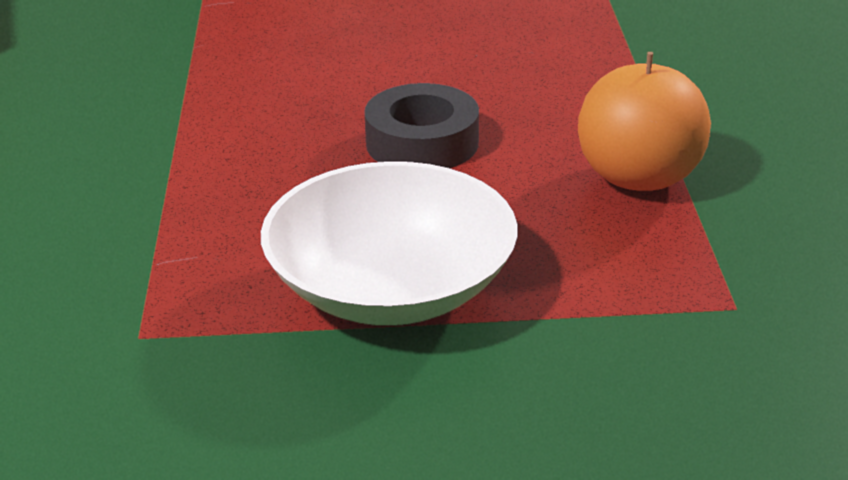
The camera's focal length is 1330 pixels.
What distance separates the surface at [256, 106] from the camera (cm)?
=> 70.5 centimeters or so.
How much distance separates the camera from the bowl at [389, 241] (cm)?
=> 59.2 centimeters or so.
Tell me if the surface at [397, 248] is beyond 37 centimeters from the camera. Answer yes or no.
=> Yes.
